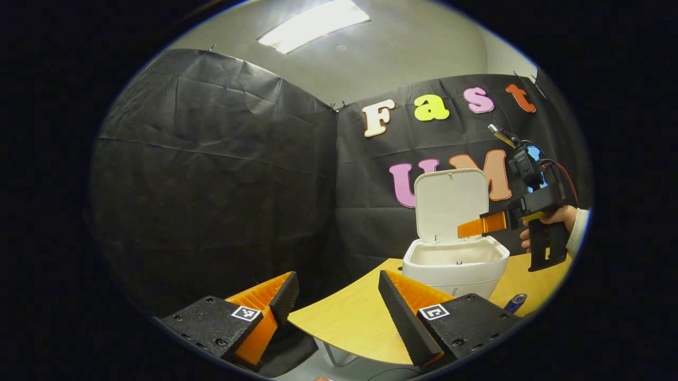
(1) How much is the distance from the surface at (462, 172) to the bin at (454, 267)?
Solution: 0.253 m
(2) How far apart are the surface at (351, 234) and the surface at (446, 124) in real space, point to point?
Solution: 1.035 m
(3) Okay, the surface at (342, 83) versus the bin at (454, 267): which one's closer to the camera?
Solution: The bin at (454, 267)
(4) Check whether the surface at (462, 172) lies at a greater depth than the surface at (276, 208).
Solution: No
